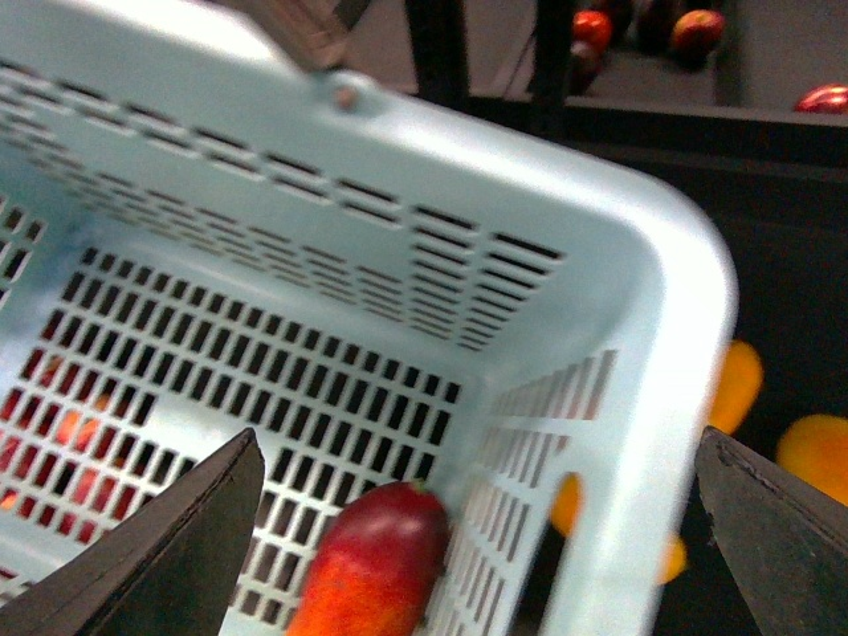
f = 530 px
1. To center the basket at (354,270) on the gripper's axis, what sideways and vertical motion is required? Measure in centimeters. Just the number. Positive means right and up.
-4.5, -4.2
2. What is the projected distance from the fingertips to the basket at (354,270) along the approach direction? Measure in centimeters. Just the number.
17.1
